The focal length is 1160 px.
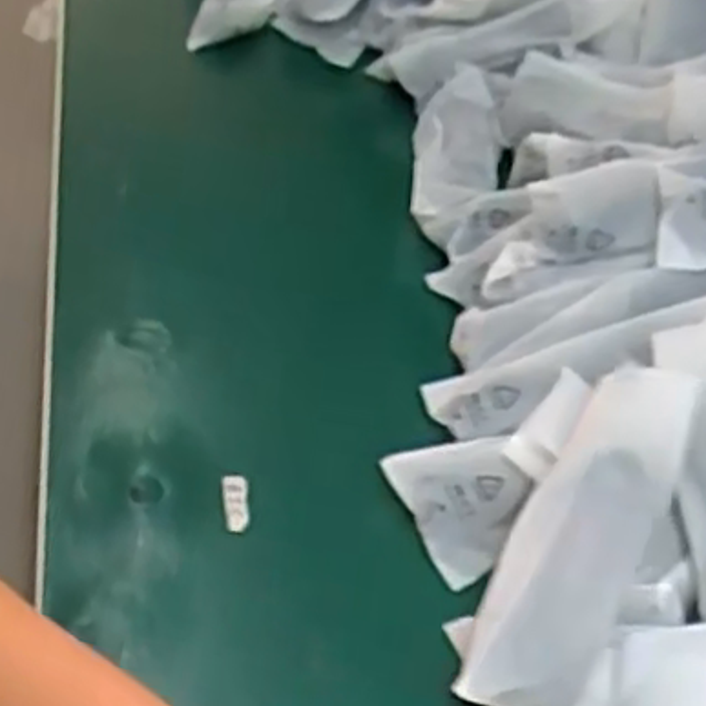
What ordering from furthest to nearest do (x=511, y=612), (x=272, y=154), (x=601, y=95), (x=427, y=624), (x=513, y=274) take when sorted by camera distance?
(x=272, y=154) > (x=601, y=95) > (x=513, y=274) > (x=427, y=624) > (x=511, y=612)

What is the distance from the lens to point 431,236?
0.653 metres

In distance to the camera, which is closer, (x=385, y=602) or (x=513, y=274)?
(x=385, y=602)

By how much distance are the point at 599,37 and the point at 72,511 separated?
440 millimetres

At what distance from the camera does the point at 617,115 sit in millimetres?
663

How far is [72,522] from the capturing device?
1.609 feet

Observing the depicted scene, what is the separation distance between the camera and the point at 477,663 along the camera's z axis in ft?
1.400

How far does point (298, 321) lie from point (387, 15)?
209 millimetres

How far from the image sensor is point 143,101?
3.133 feet

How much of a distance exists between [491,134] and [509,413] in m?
0.231

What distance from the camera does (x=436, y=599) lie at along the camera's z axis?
1.635ft

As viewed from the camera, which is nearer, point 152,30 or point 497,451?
point 497,451

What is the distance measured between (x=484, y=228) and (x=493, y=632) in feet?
0.844

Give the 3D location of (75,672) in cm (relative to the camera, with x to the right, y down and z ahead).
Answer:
(-7.9, 9.1, 32.0)

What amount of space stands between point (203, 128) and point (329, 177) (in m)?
0.134

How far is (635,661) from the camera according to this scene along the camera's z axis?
443mm

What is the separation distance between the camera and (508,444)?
51.6 centimetres

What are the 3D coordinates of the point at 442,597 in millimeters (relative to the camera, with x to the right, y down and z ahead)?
(37, 104, 499)

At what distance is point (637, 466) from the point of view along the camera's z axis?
1.570 ft

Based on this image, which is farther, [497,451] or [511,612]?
[497,451]

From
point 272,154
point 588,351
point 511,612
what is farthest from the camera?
point 272,154

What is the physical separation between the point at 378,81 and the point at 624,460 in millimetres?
372

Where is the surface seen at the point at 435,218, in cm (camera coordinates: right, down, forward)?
(4.3, -7.3, 64.4)
